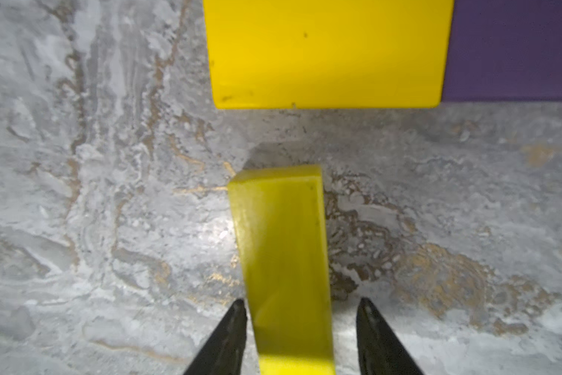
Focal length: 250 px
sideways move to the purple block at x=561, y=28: right 6.0 centimeters
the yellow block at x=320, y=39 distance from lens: 6.3 centimeters
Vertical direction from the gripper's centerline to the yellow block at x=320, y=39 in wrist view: up
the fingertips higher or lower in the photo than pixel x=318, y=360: higher
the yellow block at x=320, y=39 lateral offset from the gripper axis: right 0.4 centimeters
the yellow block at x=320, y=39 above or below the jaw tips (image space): above
